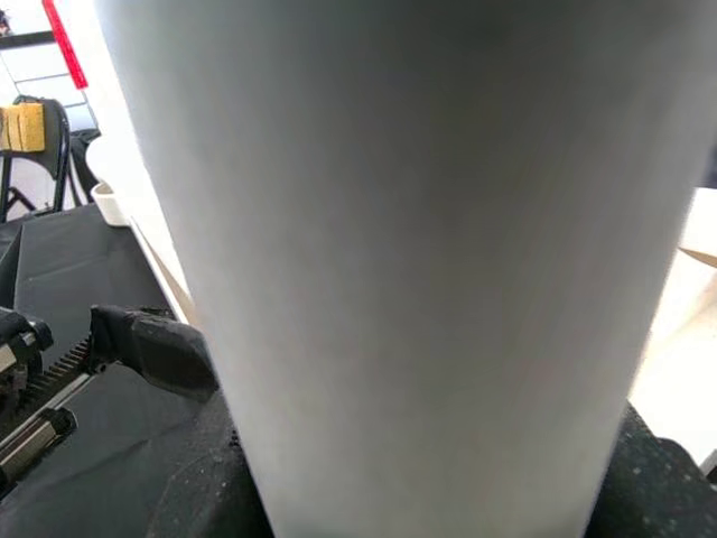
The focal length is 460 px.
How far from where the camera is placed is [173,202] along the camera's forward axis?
47mm

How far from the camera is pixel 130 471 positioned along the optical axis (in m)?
0.291

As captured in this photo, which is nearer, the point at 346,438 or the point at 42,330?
the point at 346,438

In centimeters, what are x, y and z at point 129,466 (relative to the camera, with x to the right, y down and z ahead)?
(-14.8, 13.2, 29.4)

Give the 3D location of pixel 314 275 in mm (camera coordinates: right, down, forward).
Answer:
(-4, 1, 43)

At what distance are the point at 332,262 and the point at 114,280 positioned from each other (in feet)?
1.926

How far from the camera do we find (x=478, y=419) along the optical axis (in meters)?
0.050

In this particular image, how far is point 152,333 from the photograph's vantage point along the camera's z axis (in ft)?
0.582

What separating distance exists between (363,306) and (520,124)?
0.069 ft

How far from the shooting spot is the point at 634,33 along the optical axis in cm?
3.5

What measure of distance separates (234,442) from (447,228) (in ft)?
0.158

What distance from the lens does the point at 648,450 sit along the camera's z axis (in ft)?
0.214

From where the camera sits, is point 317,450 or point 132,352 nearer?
point 317,450

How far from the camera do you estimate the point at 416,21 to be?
3.3cm

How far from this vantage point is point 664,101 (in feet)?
0.125

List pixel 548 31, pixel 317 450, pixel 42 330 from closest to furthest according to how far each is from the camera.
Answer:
pixel 548 31
pixel 317 450
pixel 42 330

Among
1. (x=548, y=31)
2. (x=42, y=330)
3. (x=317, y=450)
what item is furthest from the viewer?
(x=42, y=330)

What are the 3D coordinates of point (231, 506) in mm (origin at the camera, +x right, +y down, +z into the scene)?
(-17, 33, 62)

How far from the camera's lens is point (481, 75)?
0.114ft

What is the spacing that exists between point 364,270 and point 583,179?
0.067 feet

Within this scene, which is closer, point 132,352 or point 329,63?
point 329,63

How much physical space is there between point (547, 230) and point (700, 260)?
28.6cm
